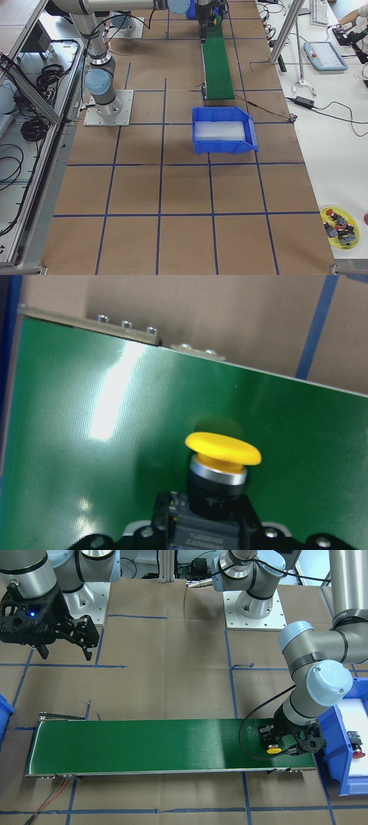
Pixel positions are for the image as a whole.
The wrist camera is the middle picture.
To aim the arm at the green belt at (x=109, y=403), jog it 5.6 centimetres to the left and 6.3 centimetres up.
